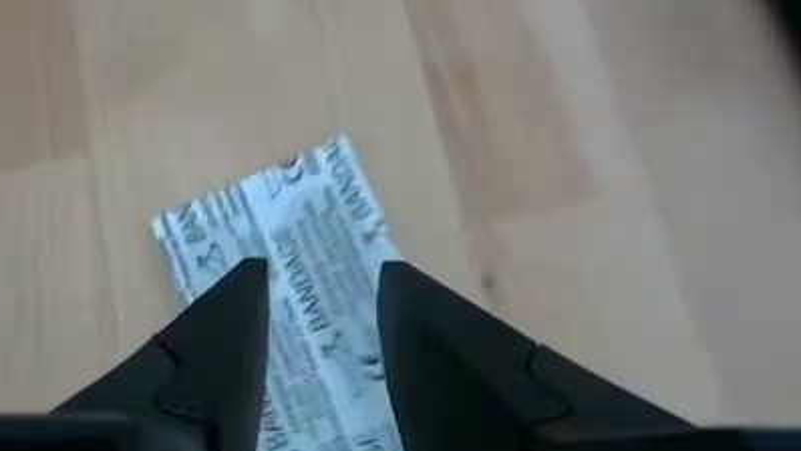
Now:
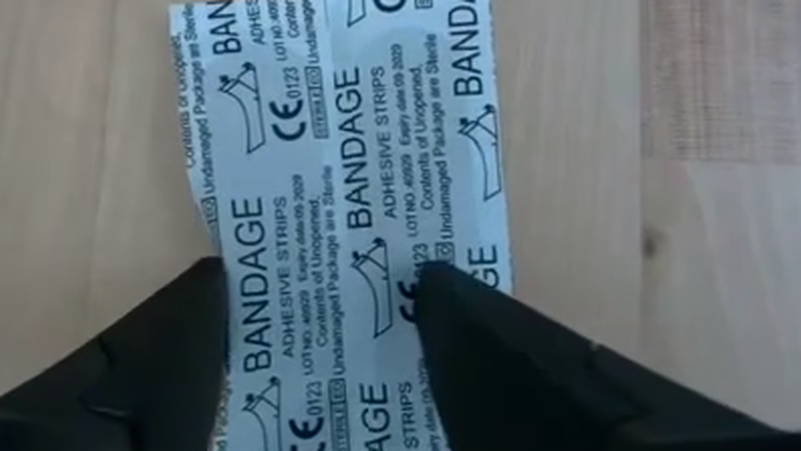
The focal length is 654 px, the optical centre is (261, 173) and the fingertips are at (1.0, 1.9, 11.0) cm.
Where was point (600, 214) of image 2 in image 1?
[451, 272]
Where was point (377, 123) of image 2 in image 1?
[311, 256]
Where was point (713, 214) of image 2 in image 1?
[519, 251]
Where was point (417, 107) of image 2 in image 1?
[333, 237]
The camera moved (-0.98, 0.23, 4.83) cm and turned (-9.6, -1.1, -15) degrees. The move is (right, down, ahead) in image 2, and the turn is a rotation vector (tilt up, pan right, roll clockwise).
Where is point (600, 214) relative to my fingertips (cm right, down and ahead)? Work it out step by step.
In image 1: (451, 272)
Lens distortion: small
Corrected for the turn = (451, 272) rotated by (9.6, 1.1, 15) degrees = (444, 210)
Shift in x = 444 − 600 = -156 px
Pixels from centre = 444 − 261 = 183 px
Depth = (focal length × move right − pixels from centre × move ahead) / shift = (654 × (-0.98) − 183 × 4.83) / (-156) = (-640.92 − 883.89) / (-156) = -1524.81 / (-156) = 9.8 cm
Right of the camera = (x − centre x) × depth / focal length = (600 − 261) × 9.8 / 654 = 5.1 cm
Down from the camera = (y − centre y) × depth / focal length = (214 − 173) × 9.8 / 654 = 0.6 cm
Offset = (right, down, depth) − fingertips = (5.1, 0.6, 9.8) − (1.0, 1.9, 11.0) = (4.1, -1.3, -1.2) cm
Between the fingers? maybe
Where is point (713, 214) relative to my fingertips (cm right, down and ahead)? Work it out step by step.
In image 1: (519, 251)
Lens distortion: small
Corrected for the turn = (519, 251) rotated by (9.6, 1.1, 15) degrees = (515, 208)
Shift in x = 515 − 713 = -198 px
Pixels from centre = 515 − 261 = 254 px
Depth = (focal length × move right − pixels from centre × move ahead) / shift = (654 × (-0.98) − 254 × 4.83) / (-198) = (-640.92 − 1226.82) / (-198) = -1867.74 / (-198) = 9.4 cm
Right of the camera = (x − centre x) × depth / focal length = (713 − 261) × 9.4 / 654 = 6.5 cm
Down from the camera = (y − centre y) × depth / focal length = (214 − 173) × 9.4 / 654 = 0.6 cm
Offset = (right, down, depth) − fingertips = (6.5, 0.6, 9.4) − (1.0, 1.9, 11.0) = (5.5, -1.3, -1.6) cm
Between the fingers? no
